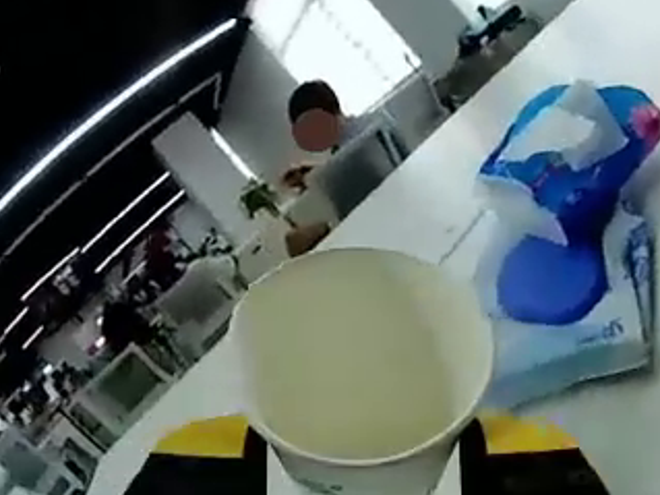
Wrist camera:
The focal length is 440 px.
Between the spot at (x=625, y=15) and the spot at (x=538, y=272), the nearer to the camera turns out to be the spot at (x=538, y=272).
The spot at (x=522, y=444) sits 86 millimetres from the camera.
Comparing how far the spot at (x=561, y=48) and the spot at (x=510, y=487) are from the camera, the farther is the spot at (x=561, y=48).
